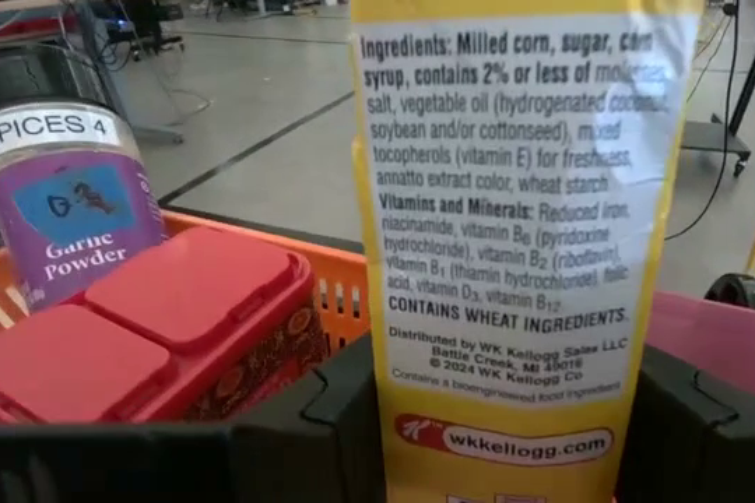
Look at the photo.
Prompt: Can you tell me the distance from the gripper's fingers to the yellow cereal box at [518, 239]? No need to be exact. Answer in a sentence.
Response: The straight-line distance between the gripper tips and the yellow cereal box at [518, 239] is 6 centimeters.

